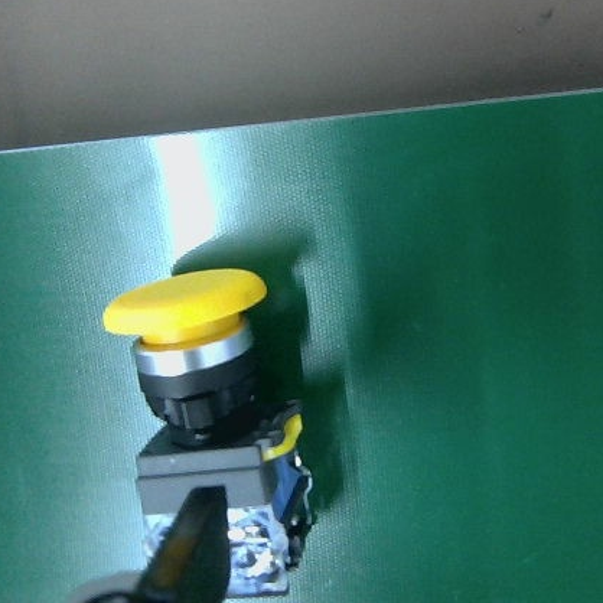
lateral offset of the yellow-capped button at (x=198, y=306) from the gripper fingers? I'd say 2.1 in to the left.
